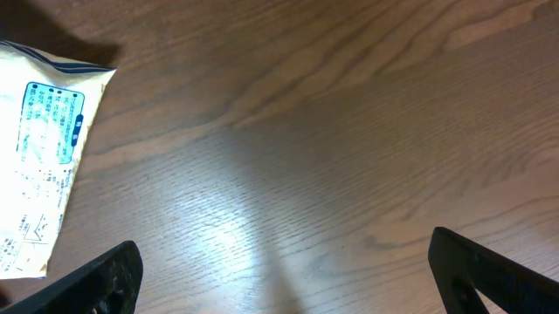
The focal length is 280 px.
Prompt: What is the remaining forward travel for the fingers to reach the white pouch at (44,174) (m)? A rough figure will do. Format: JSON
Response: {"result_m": 0.12}

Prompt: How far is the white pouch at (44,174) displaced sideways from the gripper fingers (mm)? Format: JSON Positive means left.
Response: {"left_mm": 181}

